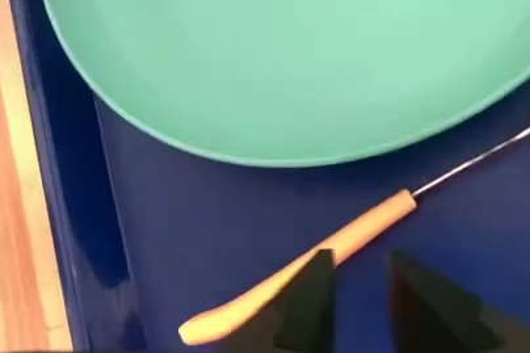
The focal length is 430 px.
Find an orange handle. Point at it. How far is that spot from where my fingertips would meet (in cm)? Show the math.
Where the fingertips would meet: pixel (357, 264), depth ≈ 10.9 cm
Orange handle: pixel (214, 323), depth ≈ 17.4 cm
Forward = object depth − fingertip depth = 17.4 − 10.9 = 6.5 cm
Right of the fingertips ≈ -5.2 cm
Down from the fingertips ≈ 3.5 cm
Straight-line distance = √(forward² + right² + down²) = √(6.5² + (-5.2)² + 3.5²) = 9.0 cm
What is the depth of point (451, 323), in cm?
6.6
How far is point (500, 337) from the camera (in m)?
0.06
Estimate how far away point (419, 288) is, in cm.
8.0
